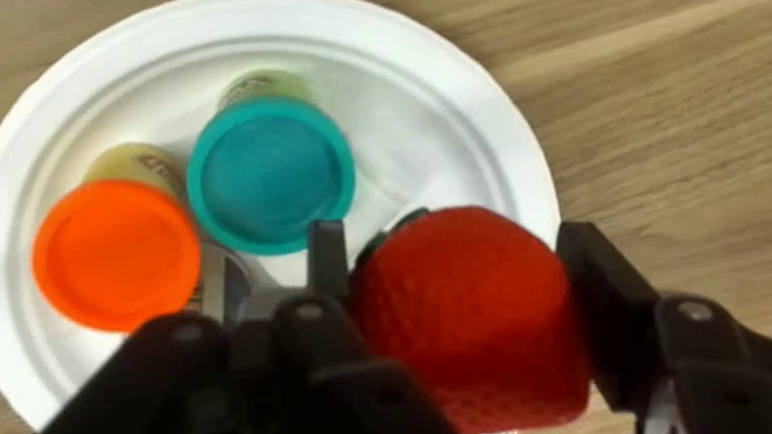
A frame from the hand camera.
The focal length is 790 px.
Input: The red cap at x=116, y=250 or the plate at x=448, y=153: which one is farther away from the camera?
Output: The plate.
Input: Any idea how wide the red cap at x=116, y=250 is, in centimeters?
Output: 5.0 centimeters.
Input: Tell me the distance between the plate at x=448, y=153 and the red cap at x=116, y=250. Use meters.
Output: 0.126 meters.
